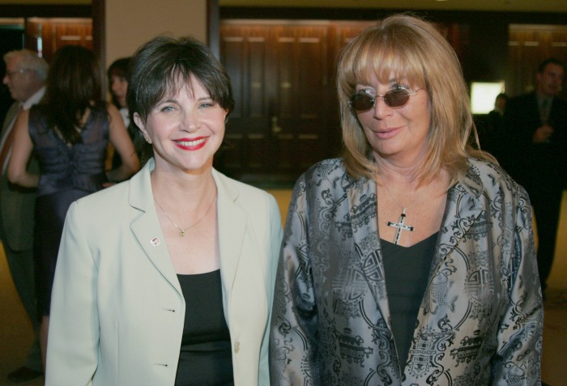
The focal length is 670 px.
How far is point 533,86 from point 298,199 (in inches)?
516

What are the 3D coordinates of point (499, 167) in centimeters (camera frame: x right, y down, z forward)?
(66, -8, 203)

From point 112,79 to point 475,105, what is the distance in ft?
30.5

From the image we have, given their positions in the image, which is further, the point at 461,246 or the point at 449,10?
the point at 449,10

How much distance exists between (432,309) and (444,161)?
466 mm

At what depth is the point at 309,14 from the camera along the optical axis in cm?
1340

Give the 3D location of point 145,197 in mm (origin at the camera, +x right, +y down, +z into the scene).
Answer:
(-424, 12, 2055)

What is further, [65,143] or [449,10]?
[449,10]

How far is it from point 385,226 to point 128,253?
2.47 ft

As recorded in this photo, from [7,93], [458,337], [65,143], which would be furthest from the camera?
[7,93]

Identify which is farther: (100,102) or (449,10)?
(449,10)

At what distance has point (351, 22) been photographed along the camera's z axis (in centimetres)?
1356

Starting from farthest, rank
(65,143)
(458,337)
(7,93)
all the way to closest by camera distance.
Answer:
1. (7,93)
2. (65,143)
3. (458,337)

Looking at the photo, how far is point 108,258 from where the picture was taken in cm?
195

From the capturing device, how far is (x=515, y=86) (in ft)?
45.9

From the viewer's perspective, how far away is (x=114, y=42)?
5.73 m

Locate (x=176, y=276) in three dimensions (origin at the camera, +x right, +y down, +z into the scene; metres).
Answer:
(-0.32, 0.25, 1.98)

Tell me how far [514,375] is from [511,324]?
0.14 metres

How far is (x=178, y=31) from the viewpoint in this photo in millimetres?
5742

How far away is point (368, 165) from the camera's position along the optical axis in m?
2.01

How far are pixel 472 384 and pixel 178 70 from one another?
1230 millimetres

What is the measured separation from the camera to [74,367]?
1.94m

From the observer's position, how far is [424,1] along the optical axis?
12.3 meters
